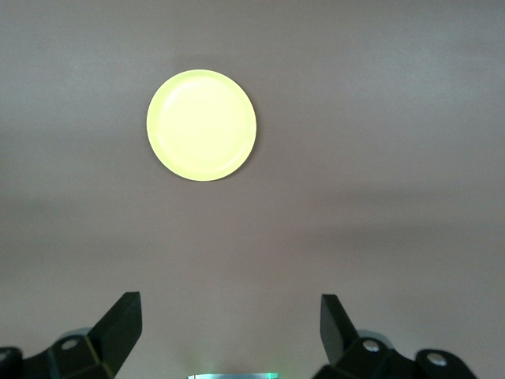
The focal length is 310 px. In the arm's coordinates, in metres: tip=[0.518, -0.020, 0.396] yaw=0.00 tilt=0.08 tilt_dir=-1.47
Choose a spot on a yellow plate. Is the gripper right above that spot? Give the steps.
Yellow plate: at (200, 114)
Where the gripper would land: (244, 180)
Offset right in the picture ≈ -0.073 m
Offset up in the picture ≈ 0.119 m
Picture right, in the arm's axes = (cos(yaw), sin(yaw)) = (cos(0.00), sin(0.00)) = (1.000, 0.000)
Picture up, in the arm's axes = (-sin(yaw), cos(yaw)) = (0.000, 1.000)
Move = offset right * picture right + offset up * picture up = -0.073 * (1.000, 0.000) + 0.119 * (0.000, 1.000) = (-0.073, 0.119) m
New position = tip + move = (0.518, -0.020) + (-0.073, 0.119) = (0.445, 0.099) m
Length of the move = sqrt((-0.073)^2 + 0.119^2) = 0.140 m
Lined up (within 0.02 m)? 0.140 >= 0.02, so no
